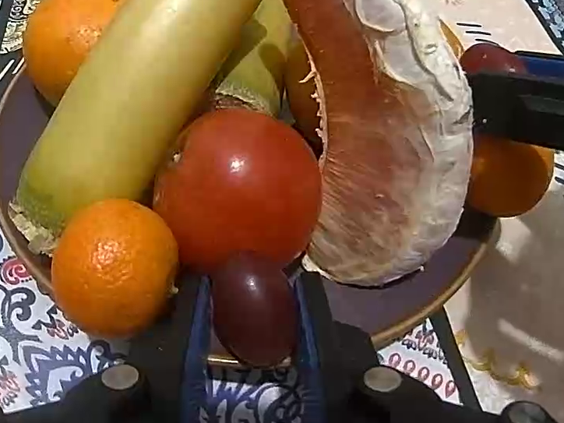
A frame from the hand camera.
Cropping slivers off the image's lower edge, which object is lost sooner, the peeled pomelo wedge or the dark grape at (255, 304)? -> the dark grape
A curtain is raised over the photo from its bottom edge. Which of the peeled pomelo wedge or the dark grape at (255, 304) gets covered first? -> the dark grape
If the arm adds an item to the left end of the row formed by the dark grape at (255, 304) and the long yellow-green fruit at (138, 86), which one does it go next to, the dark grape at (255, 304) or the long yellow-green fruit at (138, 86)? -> the long yellow-green fruit
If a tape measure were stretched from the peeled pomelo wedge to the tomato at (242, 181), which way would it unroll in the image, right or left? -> left
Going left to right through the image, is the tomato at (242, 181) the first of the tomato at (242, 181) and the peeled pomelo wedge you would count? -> yes
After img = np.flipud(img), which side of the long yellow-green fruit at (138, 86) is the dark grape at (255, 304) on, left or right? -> right
